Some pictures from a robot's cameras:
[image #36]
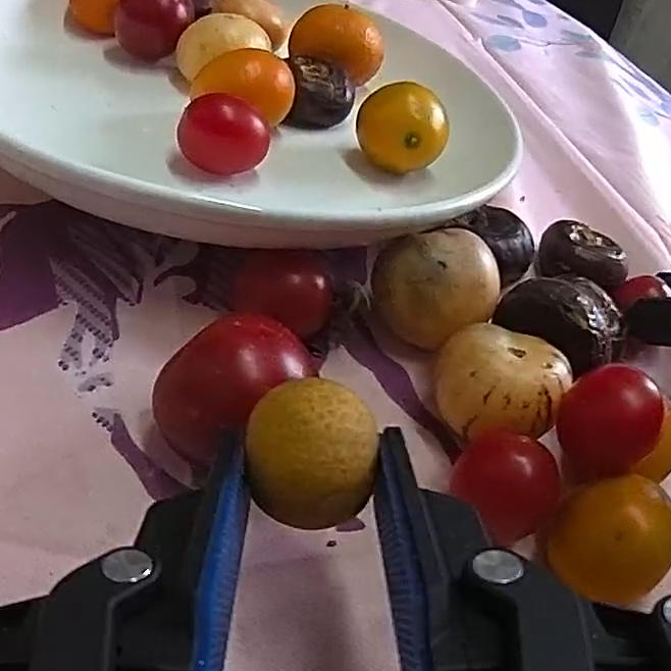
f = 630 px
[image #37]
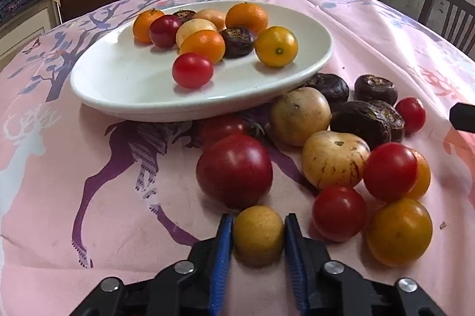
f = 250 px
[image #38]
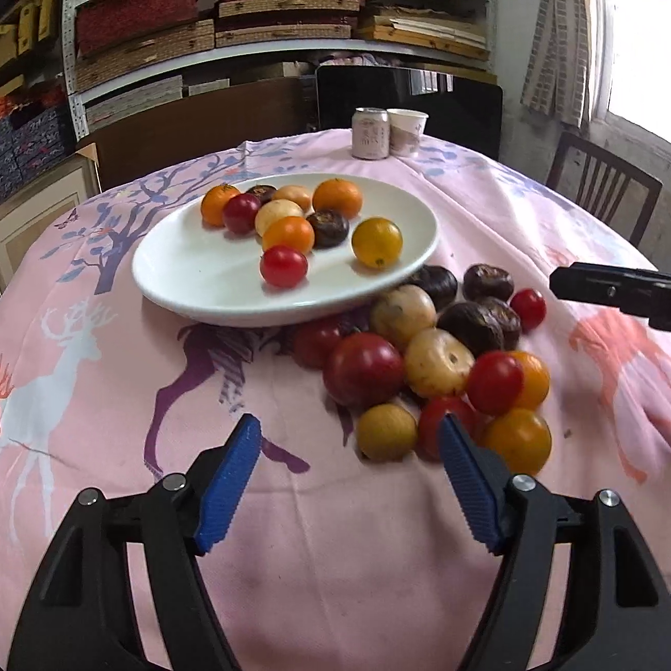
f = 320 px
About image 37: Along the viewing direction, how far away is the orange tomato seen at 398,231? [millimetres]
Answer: 98 mm.
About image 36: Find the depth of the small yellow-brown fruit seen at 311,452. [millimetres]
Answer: 108 mm.
